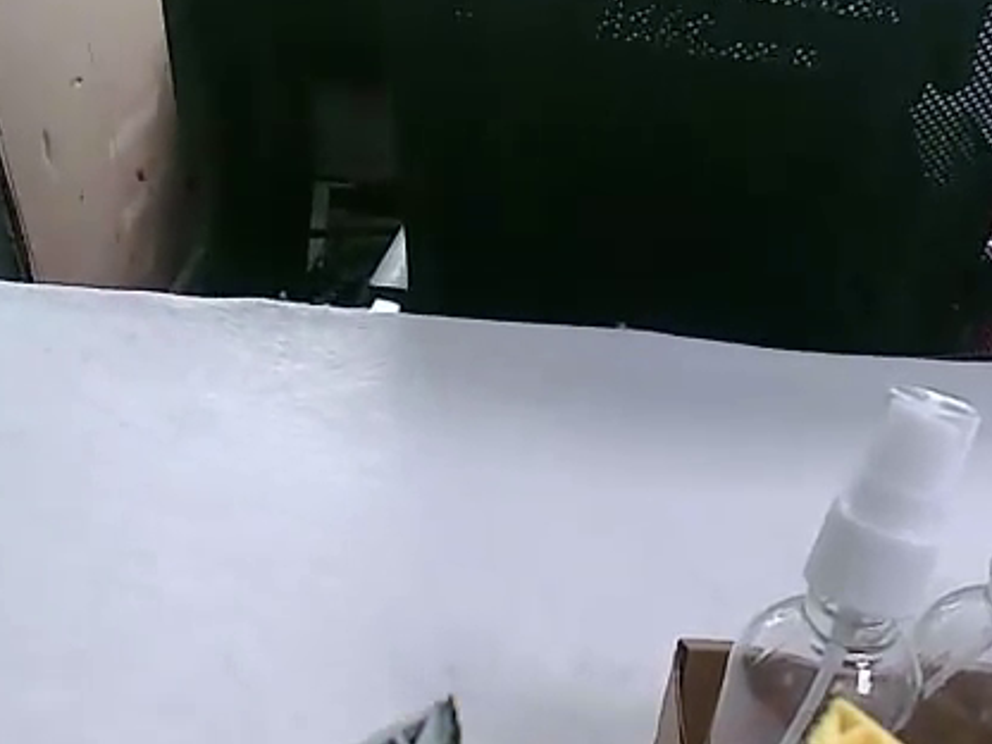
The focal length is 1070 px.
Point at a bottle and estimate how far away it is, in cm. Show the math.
Location: (833, 642)
Opposite edges: (748, 627), (910, 708)
Size in pixels = √((910 - 748)² + (708 - 627)²) = 181 px
Physical size ≈ 3.8 cm
Distance = focal length · physical size / size in pixels = 1070 · 3.8 / 181 = 22.5 cm
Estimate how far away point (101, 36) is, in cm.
116.6
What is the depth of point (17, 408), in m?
0.448
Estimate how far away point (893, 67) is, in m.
0.514
